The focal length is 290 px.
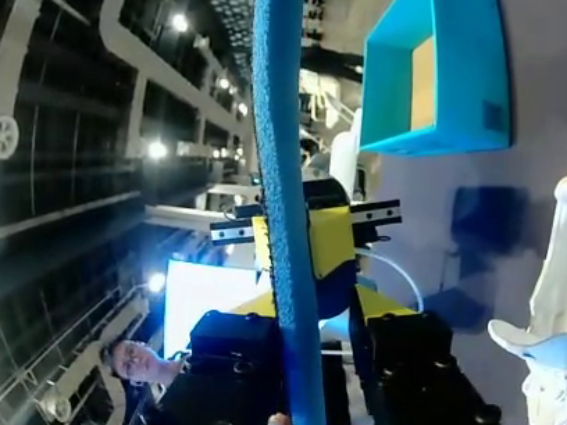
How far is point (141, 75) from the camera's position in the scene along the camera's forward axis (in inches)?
208.69

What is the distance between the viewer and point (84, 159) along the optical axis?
4.476m

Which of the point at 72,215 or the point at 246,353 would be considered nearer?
the point at 246,353

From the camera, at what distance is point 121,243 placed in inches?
222.53

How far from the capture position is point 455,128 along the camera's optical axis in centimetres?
31.9

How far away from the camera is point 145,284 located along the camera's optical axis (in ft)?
21.057

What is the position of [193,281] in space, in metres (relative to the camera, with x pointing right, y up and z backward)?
(-0.630, -0.486, -1.946)

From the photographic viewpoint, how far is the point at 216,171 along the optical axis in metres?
7.425

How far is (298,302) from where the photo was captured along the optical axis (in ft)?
0.253

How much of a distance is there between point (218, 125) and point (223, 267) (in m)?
6.116

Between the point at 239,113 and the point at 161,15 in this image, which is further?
the point at 239,113

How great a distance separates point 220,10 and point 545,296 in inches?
338.21

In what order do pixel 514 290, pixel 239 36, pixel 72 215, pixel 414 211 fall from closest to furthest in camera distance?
pixel 514 290, pixel 414 211, pixel 72 215, pixel 239 36

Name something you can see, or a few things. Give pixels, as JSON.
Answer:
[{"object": "insole", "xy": [282, 88]}]

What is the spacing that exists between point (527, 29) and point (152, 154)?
7.080 m

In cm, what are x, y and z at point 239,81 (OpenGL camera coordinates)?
(-124.5, 344.2, -718.5)

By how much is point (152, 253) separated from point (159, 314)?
1.476 m

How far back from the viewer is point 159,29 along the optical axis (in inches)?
207.88
